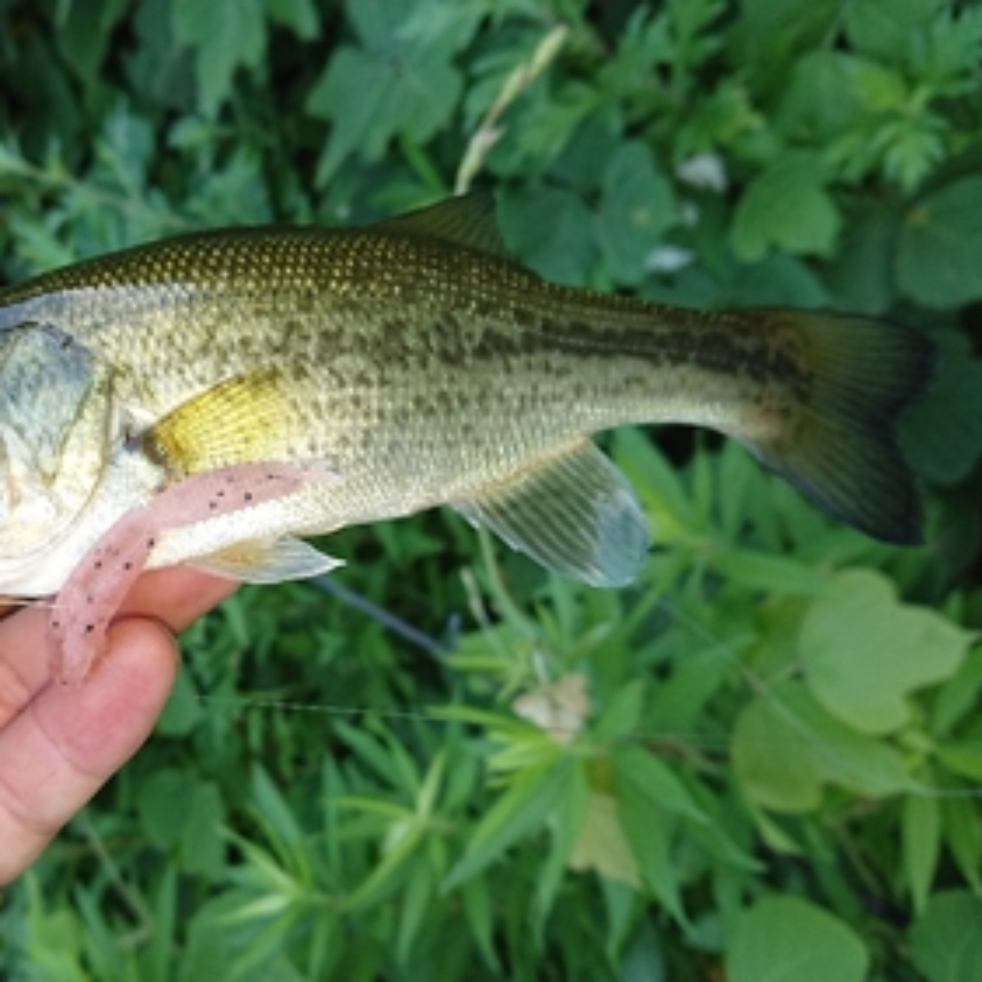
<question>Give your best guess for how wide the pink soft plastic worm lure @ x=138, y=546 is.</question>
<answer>about 0.9 cm</answer>
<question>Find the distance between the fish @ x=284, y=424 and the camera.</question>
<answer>about 31.6 cm</answer>
